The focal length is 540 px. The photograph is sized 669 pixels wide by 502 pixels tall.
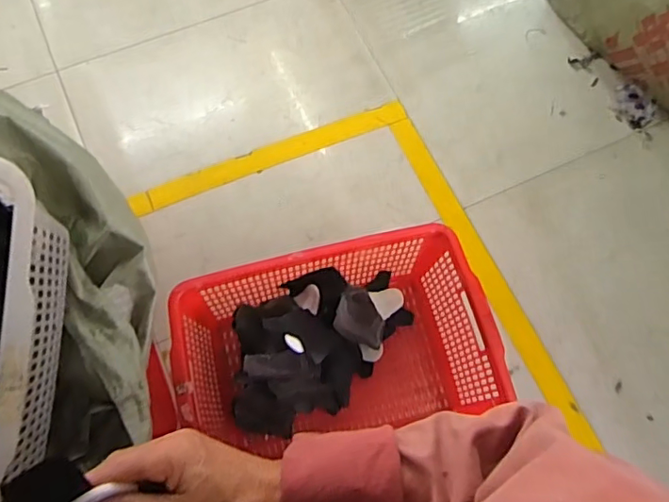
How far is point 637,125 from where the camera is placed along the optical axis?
4.605 ft

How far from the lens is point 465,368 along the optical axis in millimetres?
1111

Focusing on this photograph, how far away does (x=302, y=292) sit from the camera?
3.767 feet

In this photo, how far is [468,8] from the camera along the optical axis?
5.082ft

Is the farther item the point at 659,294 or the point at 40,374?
the point at 659,294

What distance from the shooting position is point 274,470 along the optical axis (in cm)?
40.4

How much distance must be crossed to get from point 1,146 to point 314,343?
62.8 cm

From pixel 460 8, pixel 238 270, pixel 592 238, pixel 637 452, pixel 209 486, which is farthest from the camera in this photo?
pixel 460 8

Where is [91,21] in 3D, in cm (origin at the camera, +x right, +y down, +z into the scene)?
(-65.6, -62.1, 145.9)

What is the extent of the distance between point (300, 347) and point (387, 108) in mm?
720

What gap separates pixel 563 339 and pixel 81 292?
100.0cm

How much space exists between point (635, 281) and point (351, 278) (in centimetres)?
69.2

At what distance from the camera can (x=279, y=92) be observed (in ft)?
4.663

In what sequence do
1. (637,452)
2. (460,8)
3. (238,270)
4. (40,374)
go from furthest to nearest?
(460,8) > (637,452) > (238,270) > (40,374)

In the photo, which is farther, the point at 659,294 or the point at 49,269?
the point at 659,294

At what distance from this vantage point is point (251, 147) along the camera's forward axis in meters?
1.366

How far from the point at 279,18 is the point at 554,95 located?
772 mm

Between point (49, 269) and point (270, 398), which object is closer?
point (49, 269)

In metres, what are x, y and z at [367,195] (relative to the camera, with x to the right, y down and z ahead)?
(0.082, -0.139, 1.363)

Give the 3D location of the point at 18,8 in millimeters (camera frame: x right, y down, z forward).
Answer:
(-846, -650, 1443)

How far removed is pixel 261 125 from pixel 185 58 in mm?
299

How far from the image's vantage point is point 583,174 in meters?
1.375

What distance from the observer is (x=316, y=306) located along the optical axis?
1101mm
